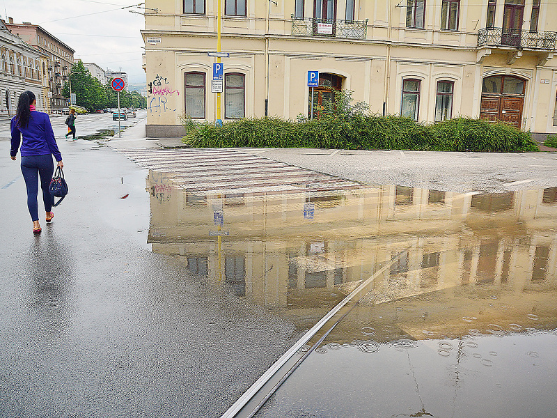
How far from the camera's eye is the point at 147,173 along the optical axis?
522 inches

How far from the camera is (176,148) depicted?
20.7 meters

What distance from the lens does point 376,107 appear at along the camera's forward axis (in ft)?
93.0

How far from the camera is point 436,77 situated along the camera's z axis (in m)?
28.6

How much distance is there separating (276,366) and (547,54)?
3135 cm

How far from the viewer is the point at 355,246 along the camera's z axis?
21.5ft

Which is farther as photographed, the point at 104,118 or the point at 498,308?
the point at 104,118

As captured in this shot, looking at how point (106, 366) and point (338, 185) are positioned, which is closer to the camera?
point (106, 366)

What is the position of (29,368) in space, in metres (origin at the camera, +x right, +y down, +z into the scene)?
(-1.72, 1.11, 3.35)

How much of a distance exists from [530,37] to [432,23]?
595 cm

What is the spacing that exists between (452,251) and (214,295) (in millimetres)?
3391

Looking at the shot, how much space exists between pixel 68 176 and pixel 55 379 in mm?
10151

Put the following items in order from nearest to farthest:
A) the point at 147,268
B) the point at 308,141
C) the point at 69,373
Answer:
the point at 69,373 → the point at 147,268 → the point at 308,141

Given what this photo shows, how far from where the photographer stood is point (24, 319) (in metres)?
4.16

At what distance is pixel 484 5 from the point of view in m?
28.0

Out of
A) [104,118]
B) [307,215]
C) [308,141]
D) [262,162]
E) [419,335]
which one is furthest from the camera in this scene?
[104,118]

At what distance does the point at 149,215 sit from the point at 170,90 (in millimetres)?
20000

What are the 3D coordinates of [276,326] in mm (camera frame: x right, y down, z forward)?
(-14, 998, 4057)

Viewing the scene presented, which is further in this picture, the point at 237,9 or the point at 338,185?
the point at 237,9

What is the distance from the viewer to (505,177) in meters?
13.7

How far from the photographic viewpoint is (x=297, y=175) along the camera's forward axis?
13.3 m

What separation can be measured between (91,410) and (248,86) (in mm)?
25655

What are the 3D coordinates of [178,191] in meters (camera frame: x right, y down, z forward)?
(-2.19, -0.39, 10.51)
